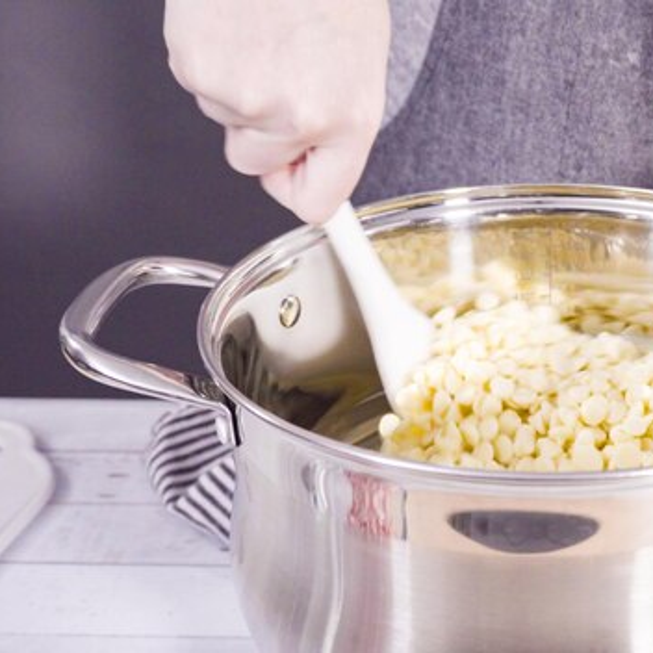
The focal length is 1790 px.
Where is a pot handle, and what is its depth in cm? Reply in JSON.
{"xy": [125, 366], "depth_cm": 60.6}
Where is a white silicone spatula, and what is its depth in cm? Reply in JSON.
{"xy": [381, 305], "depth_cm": 71.0}
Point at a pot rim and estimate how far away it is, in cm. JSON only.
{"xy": [553, 190], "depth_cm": 73.1}
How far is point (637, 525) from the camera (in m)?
0.553
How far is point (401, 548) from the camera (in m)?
0.566
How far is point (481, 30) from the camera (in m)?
0.887
